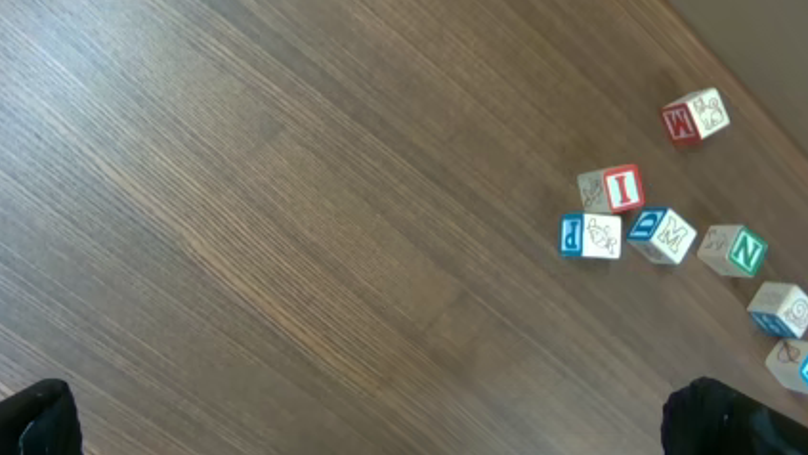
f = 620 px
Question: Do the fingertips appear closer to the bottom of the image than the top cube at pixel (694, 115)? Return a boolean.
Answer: true

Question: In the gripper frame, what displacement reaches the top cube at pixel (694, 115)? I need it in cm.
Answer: right by 23.0 centimetres, down by 7.8 centimetres, forward by 36.8 centimetres

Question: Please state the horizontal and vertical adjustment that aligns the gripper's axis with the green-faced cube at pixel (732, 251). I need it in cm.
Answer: right by 25.9 centimetres, down by 16.9 centimetres

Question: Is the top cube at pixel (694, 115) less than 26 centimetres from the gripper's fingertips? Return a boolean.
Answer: false

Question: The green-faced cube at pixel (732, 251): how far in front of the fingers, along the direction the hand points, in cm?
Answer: 32.4 centimetres

